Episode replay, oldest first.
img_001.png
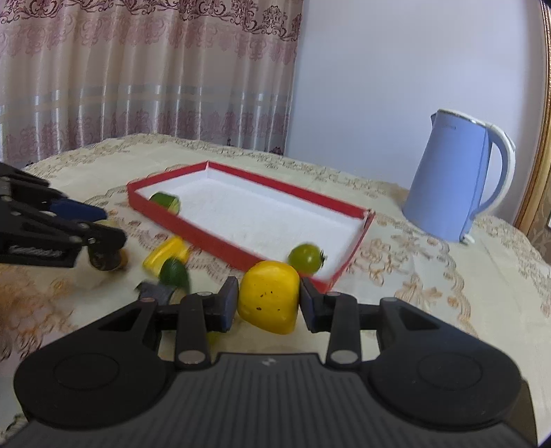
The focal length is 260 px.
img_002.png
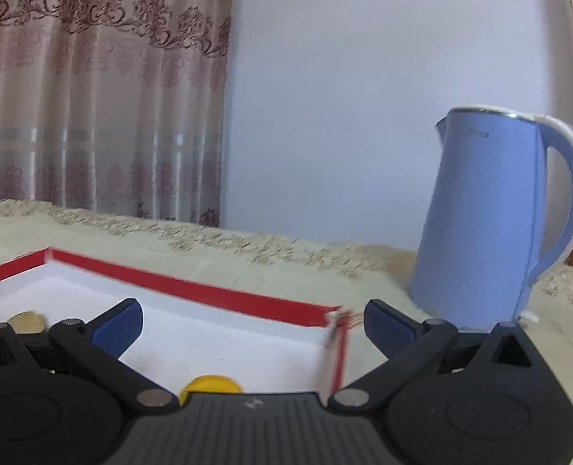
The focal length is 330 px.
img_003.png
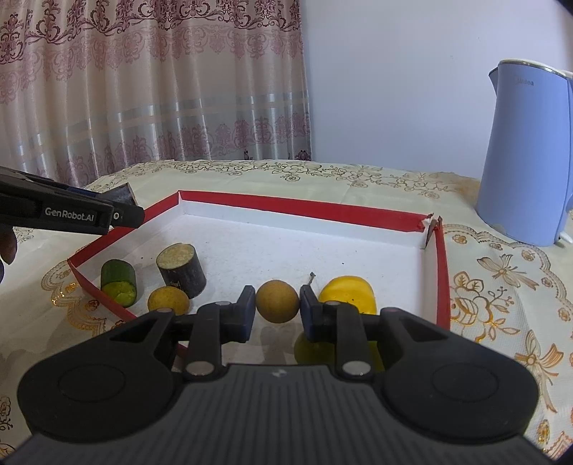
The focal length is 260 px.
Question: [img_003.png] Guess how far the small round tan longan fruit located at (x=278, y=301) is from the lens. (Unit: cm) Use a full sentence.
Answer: The distance from the camera to the small round tan longan fruit located at (x=278, y=301) comes out to 13.1 centimetres.

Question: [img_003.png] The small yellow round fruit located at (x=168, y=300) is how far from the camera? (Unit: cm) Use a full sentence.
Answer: From the lens, the small yellow round fruit located at (x=168, y=300) is about 17.3 centimetres away.

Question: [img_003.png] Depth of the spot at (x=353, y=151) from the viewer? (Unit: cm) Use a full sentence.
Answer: From the lens, the spot at (x=353, y=151) is about 114.3 centimetres away.

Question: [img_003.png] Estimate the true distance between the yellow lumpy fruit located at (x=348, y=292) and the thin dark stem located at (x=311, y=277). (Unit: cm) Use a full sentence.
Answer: The straight-line distance between the yellow lumpy fruit located at (x=348, y=292) and the thin dark stem located at (x=311, y=277) is 5.6 centimetres.

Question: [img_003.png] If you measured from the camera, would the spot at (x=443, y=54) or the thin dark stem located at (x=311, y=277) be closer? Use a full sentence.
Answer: Of the spot at (x=443, y=54) and the thin dark stem located at (x=311, y=277), the shallower in depth is the thin dark stem located at (x=311, y=277).

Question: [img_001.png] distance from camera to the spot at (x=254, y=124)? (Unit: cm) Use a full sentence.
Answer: The spot at (x=254, y=124) has a depth from the camera of 131.9 centimetres.

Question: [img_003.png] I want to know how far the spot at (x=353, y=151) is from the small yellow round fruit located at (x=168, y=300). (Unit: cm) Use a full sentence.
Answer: The distance of the spot at (x=353, y=151) from the small yellow round fruit located at (x=168, y=300) is about 112.9 centimetres.

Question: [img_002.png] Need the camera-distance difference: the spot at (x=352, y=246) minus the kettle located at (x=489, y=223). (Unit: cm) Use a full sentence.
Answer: With the kettle located at (x=489, y=223) set to zero depth, the spot at (x=352, y=246) sits at 26.1 centimetres.

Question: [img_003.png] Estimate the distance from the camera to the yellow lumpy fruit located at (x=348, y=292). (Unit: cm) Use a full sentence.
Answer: Judging by eye, the yellow lumpy fruit located at (x=348, y=292) is 16.8 centimetres from the camera.

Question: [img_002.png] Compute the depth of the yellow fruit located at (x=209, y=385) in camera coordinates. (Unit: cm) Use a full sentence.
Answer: In camera coordinates, the yellow fruit located at (x=209, y=385) has a depth of 17.4 centimetres.

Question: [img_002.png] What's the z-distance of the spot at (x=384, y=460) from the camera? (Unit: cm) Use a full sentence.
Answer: The spot at (x=384, y=460) has a depth from the camera of 4.3 centimetres.

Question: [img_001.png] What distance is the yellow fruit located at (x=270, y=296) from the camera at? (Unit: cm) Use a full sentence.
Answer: The depth of the yellow fruit located at (x=270, y=296) is 13.1 centimetres.

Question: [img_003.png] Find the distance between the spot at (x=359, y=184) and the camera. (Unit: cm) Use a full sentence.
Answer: The photo places the spot at (x=359, y=184) at a depth of 42.1 centimetres.

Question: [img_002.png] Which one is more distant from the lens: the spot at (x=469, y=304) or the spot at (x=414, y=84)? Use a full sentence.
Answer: Of the spot at (x=469, y=304) and the spot at (x=414, y=84), the one farther from the camera is the spot at (x=414, y=84).

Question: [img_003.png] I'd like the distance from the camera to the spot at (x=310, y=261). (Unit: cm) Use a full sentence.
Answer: Looking through the camera, the spot at (x=310, y=261) is about 24.3 centimetres away.

